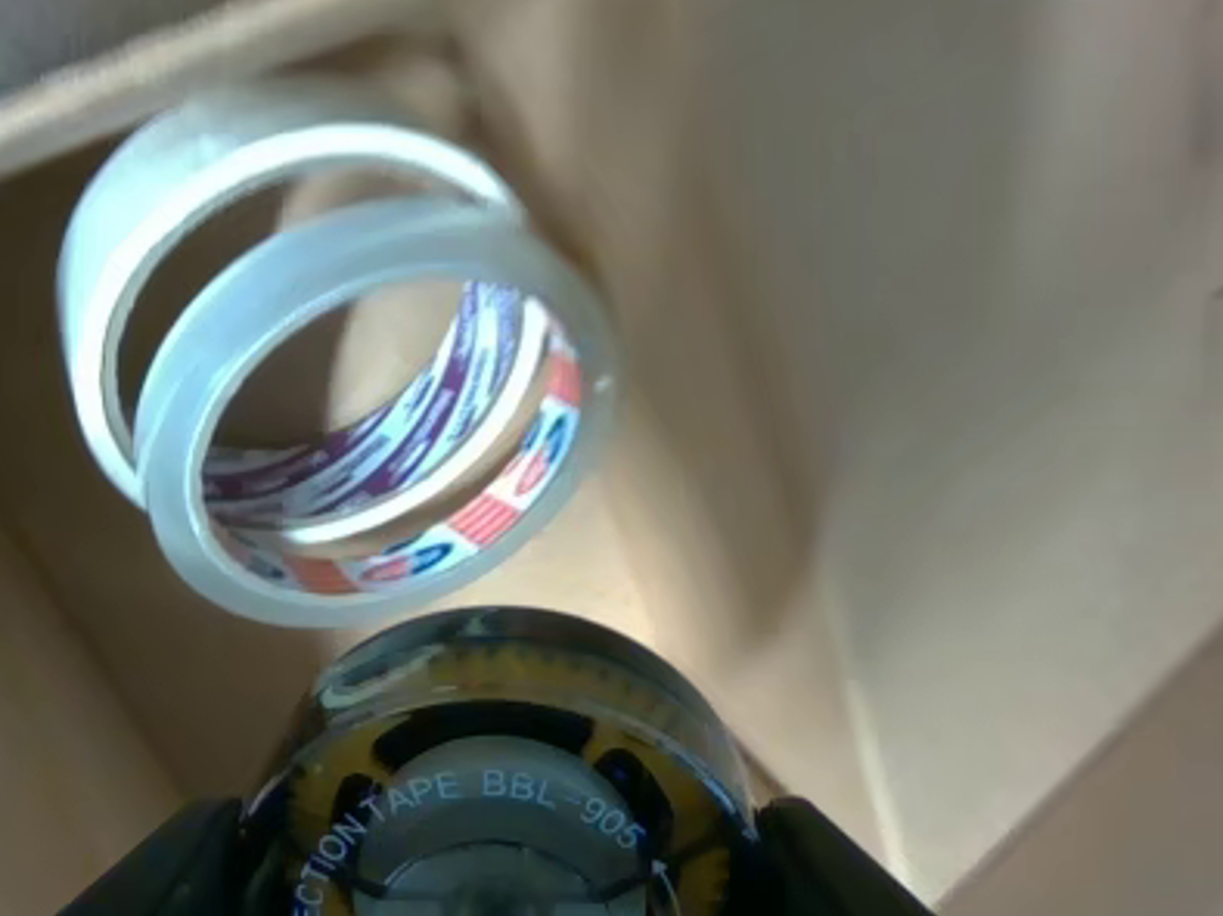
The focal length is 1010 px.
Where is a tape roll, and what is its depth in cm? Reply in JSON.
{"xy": [380, 243], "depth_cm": 16.5}
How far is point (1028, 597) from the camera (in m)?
0.198
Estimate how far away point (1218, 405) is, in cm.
21.1
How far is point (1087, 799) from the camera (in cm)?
20.8
